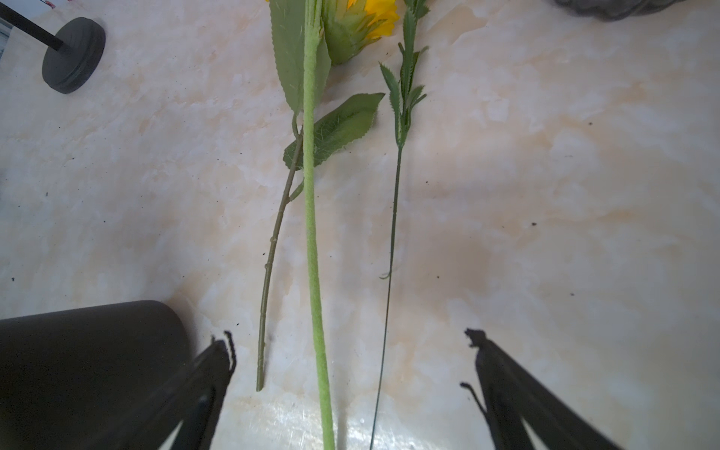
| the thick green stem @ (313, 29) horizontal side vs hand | left |
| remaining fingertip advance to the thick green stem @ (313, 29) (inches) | 5.4 |
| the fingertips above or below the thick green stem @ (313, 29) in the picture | below |
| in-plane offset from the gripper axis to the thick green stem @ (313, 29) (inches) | 1.1 left and 4.6 up |
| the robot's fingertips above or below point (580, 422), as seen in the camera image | above |
